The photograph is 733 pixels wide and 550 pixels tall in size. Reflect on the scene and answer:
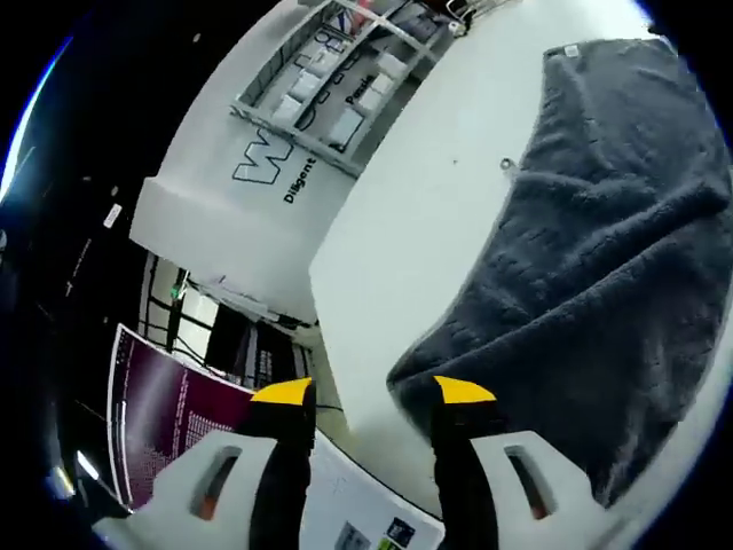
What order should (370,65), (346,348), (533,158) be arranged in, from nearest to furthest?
(533,158) < (346,348) < (370,65)

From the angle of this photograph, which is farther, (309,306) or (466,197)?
(309,306)

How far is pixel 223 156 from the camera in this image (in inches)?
78.98

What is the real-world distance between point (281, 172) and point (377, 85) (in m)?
1.370

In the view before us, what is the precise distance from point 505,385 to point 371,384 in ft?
0.756

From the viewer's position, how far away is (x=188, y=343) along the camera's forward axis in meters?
2.943

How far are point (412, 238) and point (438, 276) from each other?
0.391ft

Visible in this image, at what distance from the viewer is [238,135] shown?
198.1 centimetres

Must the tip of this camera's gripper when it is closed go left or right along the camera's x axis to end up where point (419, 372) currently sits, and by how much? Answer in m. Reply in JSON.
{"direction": "right", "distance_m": 0.059}

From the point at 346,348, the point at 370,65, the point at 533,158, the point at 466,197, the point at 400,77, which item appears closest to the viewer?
the point at 533,158

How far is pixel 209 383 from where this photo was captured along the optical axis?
0.699 ft

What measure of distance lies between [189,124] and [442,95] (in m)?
2.703

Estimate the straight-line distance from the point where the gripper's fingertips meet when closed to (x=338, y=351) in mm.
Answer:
398

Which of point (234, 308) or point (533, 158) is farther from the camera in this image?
point (234, 308)

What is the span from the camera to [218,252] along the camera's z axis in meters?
2.129

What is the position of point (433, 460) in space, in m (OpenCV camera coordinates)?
(0.070, 0.206, 0.206)

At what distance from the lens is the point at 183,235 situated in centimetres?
192.9

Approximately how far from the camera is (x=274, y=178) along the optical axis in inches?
90.12

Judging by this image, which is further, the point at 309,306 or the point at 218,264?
the point at 309,306

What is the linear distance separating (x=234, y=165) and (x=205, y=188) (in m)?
0.404

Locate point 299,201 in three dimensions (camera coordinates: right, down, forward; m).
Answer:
(-0.772, -0.798, 2.473)

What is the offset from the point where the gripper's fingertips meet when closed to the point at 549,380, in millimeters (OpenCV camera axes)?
(153, 39, 24)

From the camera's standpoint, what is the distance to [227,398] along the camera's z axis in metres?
0.219

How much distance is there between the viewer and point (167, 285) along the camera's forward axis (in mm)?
2592

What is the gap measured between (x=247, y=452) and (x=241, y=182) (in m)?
2.713

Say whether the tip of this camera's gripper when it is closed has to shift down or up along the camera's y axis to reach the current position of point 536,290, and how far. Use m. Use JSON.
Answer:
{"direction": "up", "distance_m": 0.035}

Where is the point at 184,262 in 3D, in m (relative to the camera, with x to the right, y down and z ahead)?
(-1.964, -0.125, 2.017)
